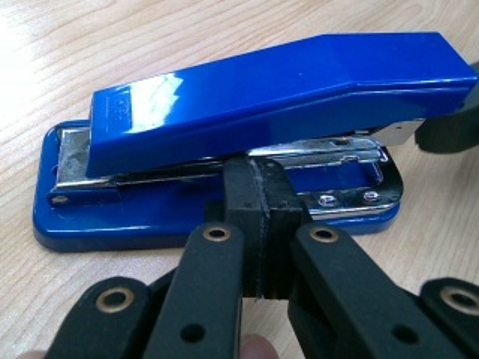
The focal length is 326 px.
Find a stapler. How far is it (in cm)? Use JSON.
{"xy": [252, 135], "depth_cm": 8.6}
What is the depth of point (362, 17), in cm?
22.2
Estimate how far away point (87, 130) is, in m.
0.110
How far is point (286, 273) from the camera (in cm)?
7.0
